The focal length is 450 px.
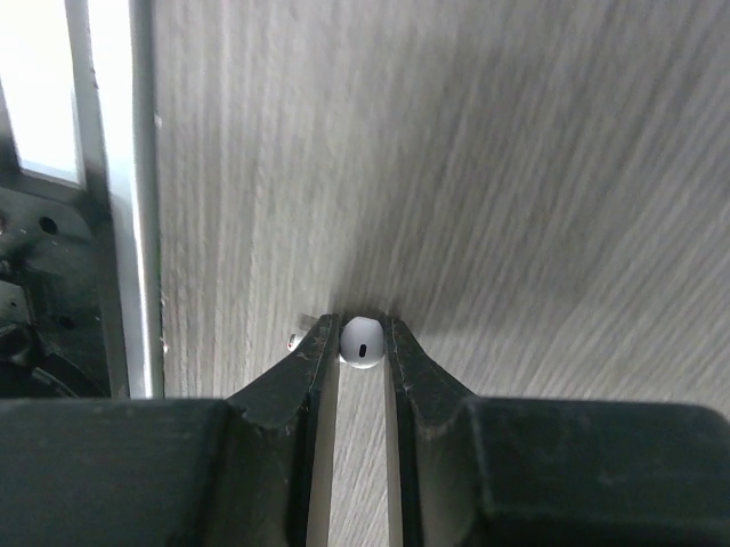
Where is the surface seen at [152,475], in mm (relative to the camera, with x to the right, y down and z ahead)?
(-15, 14, 31)

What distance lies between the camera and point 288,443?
0.048m

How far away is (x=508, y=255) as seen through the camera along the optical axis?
0.432ft

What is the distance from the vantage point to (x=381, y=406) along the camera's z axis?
171 mm

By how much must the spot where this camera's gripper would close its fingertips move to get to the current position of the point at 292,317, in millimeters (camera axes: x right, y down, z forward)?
(-23, -2, 6)

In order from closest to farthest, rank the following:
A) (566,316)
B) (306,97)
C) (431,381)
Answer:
(431,381) < (306,97) < (566,316)

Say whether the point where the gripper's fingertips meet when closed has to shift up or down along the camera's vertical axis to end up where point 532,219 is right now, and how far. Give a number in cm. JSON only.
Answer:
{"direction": "up", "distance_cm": 3.3}

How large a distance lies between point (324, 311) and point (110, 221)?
7.8cm

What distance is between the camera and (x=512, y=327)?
5.66 inches

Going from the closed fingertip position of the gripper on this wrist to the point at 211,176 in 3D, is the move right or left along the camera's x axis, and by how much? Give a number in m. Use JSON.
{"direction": "left", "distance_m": 0.044}

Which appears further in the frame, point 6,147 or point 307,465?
point 6,147

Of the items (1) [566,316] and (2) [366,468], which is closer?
(1) [566,316]

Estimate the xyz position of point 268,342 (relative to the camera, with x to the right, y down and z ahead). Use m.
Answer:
(-0.035, 0.025, 0.163)

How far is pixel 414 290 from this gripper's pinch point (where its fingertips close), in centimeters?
2.3

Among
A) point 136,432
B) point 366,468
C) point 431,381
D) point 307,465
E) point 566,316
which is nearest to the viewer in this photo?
point 136,432

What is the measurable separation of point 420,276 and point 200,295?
78 mm

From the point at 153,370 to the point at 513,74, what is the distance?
0.550 feet

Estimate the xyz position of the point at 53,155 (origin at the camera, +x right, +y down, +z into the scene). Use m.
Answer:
(-0.098, -0.037, 0.138)

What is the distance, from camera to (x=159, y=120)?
12.7 cm

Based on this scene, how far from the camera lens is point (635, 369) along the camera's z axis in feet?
0.474

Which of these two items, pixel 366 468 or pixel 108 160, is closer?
pixel 108 160

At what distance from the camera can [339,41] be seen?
110mm

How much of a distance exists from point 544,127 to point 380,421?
0.120 meters

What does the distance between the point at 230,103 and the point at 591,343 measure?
131mm

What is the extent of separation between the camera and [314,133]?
12.3 cm

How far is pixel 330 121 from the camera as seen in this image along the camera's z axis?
0.120 m

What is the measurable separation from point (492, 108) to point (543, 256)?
0.045 m
